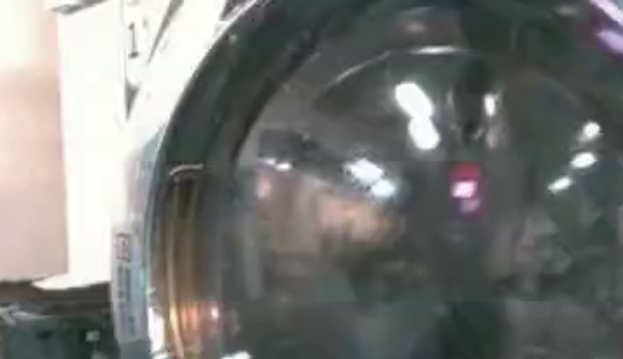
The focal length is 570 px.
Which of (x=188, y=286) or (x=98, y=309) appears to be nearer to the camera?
(x=188, y=286)

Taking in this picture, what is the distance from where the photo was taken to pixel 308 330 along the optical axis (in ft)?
1.553

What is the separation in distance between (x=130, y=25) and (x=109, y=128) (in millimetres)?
1650

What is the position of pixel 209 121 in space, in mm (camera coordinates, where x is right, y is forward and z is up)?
(-76, 462, 43)

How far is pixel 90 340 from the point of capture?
1.589 metres

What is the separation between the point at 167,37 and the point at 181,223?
6.01 inches

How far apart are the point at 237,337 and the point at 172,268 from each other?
0.078 meters

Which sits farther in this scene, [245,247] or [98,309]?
[98,309]

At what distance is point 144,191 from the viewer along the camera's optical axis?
18.27 inches

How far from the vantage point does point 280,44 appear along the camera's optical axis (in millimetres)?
437

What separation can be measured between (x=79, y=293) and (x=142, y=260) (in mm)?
1363

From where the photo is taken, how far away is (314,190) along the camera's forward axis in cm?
47.1

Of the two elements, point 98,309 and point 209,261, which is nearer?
point 209,261

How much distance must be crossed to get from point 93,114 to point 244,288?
1.844 metres

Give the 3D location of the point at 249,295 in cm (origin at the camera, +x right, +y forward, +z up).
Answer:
(-5.1, 49.1, -9.8)

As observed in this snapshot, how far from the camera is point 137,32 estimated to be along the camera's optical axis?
54.3 centimetres

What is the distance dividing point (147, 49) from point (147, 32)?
1.5 centimetres

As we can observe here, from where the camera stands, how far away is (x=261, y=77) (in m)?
0.454

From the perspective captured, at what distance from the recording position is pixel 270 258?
48.6cm

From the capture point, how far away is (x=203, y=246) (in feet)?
1.611

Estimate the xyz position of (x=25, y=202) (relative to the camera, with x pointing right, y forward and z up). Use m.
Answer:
(-1.494, 3.262, -0.133)
